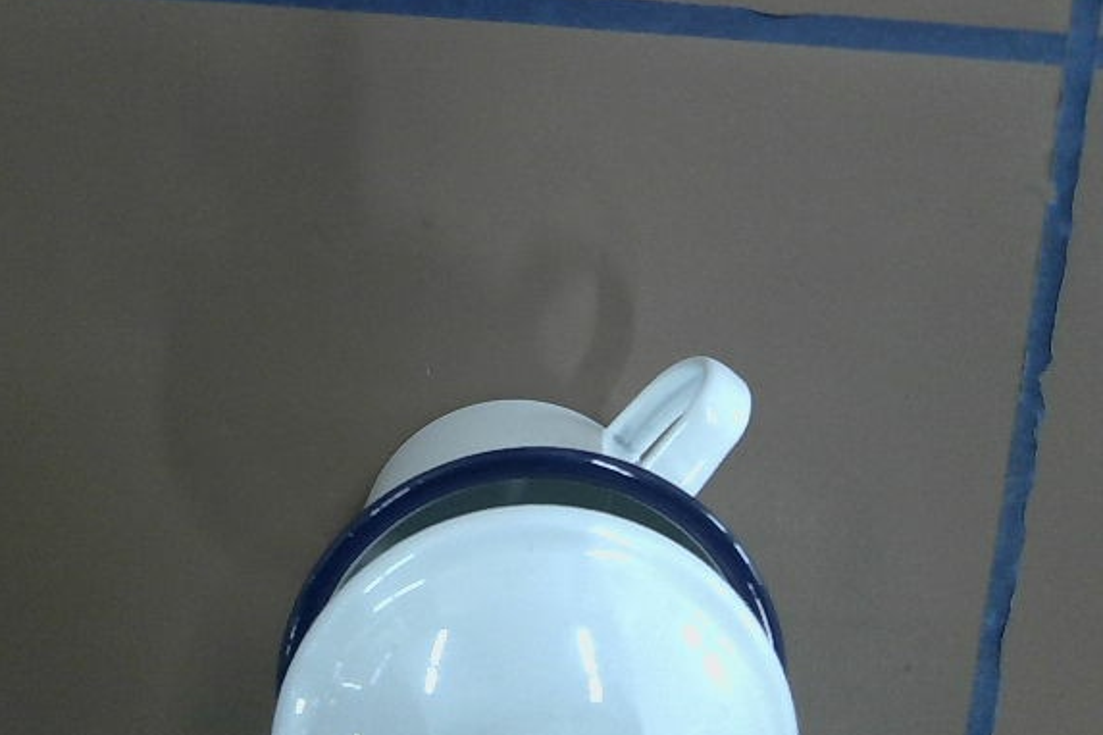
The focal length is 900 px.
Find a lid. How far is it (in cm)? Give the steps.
Location: (536, 658)
Endpoints: (293, 657), (776, 657)
Size in pixels = 776 − 293 = 483 px
Real size ≈ 9.0 cm
Depth = focal length × real size / size in pixels = 900 × 9.0 / 483 = 16.8 cm
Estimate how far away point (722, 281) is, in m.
0.28
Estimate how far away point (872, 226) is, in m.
0.28
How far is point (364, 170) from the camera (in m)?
0.27
